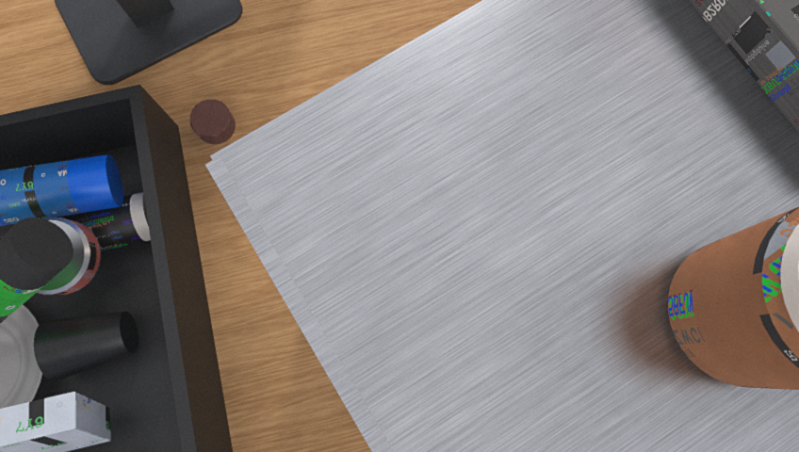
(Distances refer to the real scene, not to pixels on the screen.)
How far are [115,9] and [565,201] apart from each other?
729 millimetres

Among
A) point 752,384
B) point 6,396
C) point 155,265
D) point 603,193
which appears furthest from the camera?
point 6,396

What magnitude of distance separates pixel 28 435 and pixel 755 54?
2.251 feet

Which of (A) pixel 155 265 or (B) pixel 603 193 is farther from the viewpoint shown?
(A) pixel 155 265

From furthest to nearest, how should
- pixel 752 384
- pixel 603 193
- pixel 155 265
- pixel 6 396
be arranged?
pixel 6 396 > pixel 155 265 > pixel 603 193 > pixel 752 384

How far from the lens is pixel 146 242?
761 millimetres

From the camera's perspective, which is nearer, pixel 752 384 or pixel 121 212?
pixel 752 384

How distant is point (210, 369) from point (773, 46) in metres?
0.610

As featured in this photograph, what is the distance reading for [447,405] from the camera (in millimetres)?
329

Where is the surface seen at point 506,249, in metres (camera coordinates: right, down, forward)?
(0.061, 0.013, 0.348)

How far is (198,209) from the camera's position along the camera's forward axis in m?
0.773

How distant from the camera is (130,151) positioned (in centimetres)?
78.9

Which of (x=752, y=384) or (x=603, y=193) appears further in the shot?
(x=603, y=193)

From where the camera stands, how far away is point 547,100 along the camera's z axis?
1.211ft

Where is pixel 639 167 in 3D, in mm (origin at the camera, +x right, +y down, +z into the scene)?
(140, -34, 359)

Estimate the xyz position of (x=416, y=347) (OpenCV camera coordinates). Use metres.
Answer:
(0.010, 0.066, 0.336)

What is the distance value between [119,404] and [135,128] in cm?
32.1

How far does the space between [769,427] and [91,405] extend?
616 mm

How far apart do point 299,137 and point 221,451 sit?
445mm

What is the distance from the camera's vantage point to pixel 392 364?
0.334 m

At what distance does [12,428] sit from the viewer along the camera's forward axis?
0.598m

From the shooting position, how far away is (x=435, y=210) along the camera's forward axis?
354 mm

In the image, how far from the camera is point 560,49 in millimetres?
377
